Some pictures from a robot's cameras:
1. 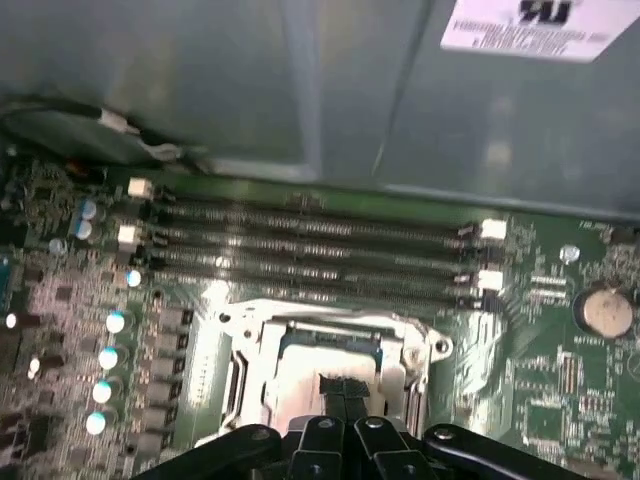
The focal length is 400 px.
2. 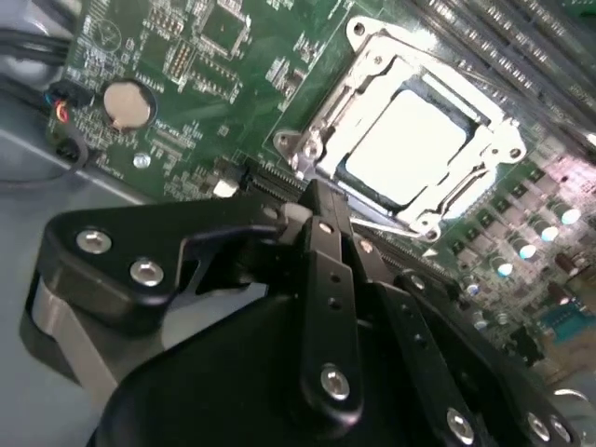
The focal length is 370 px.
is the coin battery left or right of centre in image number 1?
Right.
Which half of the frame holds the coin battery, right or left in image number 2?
Left.
